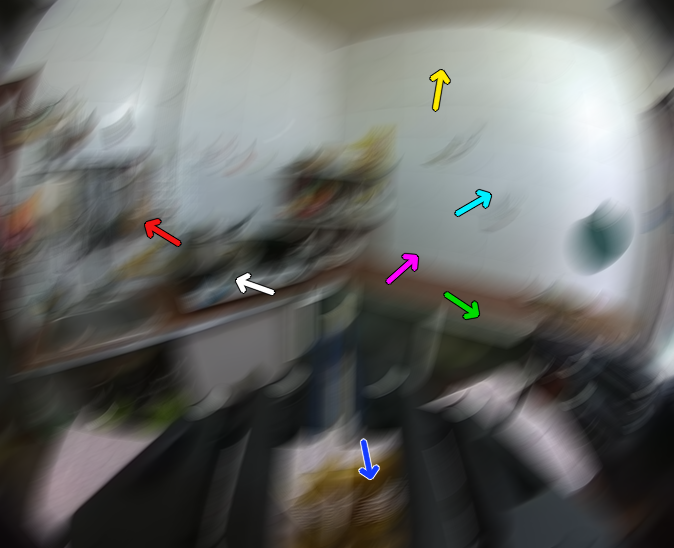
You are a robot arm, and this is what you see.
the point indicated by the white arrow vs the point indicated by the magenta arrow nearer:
The point indicated by the white arrow.
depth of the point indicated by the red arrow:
1014 mm.
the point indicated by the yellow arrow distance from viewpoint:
1362 mm.
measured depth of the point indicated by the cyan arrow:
1390 mm.
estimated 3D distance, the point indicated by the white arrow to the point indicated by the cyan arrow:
1495 mm.
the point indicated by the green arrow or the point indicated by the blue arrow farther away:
The point indicated by the green arrow.
